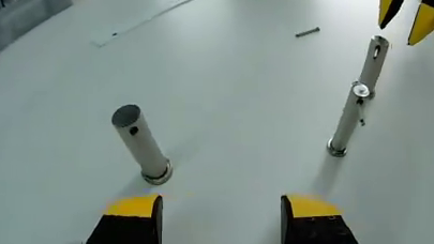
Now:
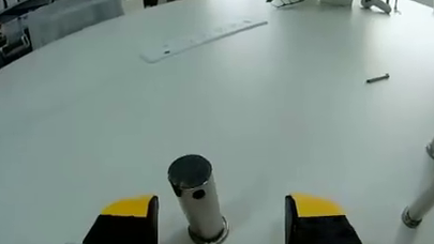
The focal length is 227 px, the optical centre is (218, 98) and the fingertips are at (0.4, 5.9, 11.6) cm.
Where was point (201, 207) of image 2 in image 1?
[139, 143]
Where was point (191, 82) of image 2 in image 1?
[138, 57]
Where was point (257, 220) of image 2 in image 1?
[194, 159]
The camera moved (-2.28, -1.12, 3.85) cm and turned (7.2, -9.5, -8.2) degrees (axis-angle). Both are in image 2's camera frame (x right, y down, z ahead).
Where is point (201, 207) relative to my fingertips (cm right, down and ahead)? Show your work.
Match in image 1: (139, 143)
Lens distortion: too large to triangulate
Depth by eye ~ 9.5 cm
Right of the camera ~ -0.7 cm
Down from the camera ~ 5.0 cm
Offset = (right, down, depth) - fingertips = (-0.7, 5.0, 9.5) - (0.4, 5.9, 11.6) = (-1.1, -0.9, -2.1) cm
Between the fingers? yes
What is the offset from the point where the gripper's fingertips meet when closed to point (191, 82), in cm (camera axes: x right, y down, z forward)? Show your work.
Match in image 1: (138, 57)
Lens distortion: small
With the camera's turn undone = (138, 57) rotated by (-7.2, 9.5, 8.2) degrees = (183, 79)
Shift in x = 183 - 191 = -8 px, too small to triangulate
Depth by eye ~ 28.8 cm
Right of the camera = (x - centre x) * depth / focal length = (191 - 218) * 28.8 / 227 = -3.4 cm
Down from the camera = (y - centre y) * depth / focal length = (82 - 98) * 28.8 / 227 = -2.0 cm
Offset = (right, down, depth) - fingertips = (-3.4, -2.0, 28.8) - (0.4, 5.9, 11.6) = (-3.8, -7.9, 17.2) cm
Between the fingers? no
